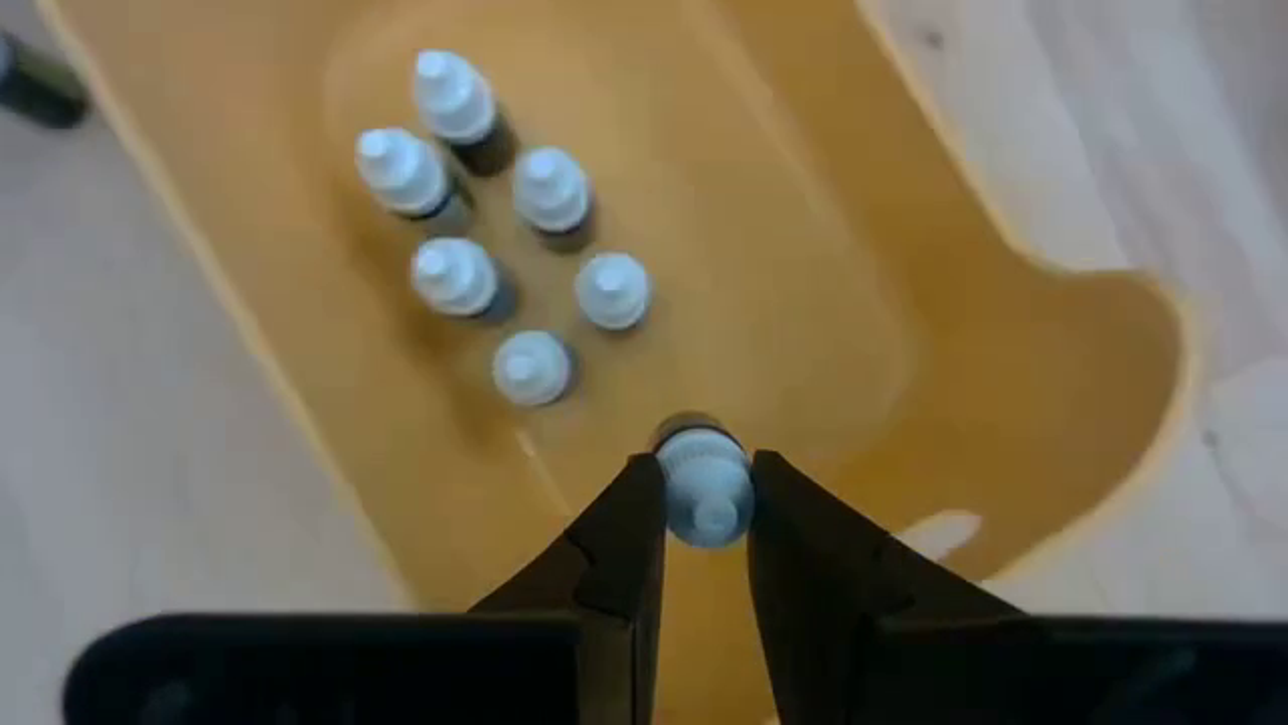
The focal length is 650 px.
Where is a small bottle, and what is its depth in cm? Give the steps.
Pixel: (463, 117)
Edge pixels: (417, 62), (510, 160)
Apparent size = √((510 − 417)² + (160 − 62)²) = 135 px
Actual size ≈ 3.8 cm
Depth = focal length × actual size ÷ apparent size = 650 × 3.8 ÷ 135 = 18.3 cm
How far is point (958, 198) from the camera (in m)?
0.161
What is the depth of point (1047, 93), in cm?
21.0
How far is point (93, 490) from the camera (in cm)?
18.8
